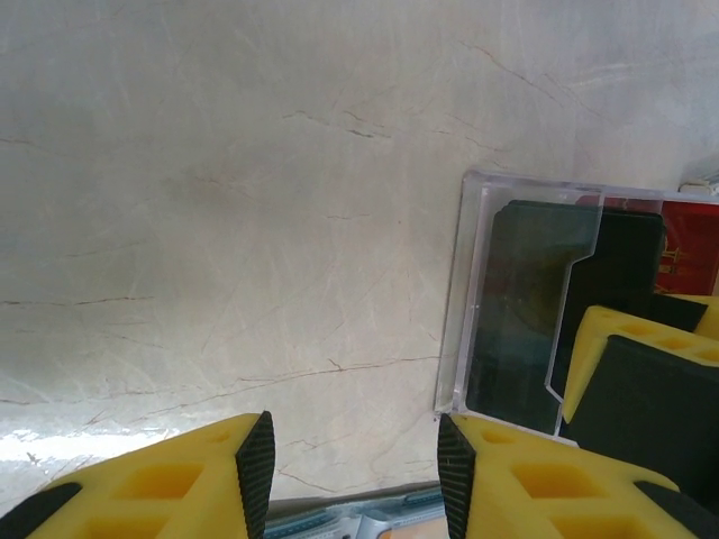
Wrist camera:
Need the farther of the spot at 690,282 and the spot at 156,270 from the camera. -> the spot at 690,282
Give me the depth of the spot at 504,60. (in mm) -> approx. 172 mm
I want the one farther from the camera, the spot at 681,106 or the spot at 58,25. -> the spot at 681,106
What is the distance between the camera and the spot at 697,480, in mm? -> approx. 103 mm
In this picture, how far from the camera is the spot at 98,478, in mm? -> approx. 63 mm
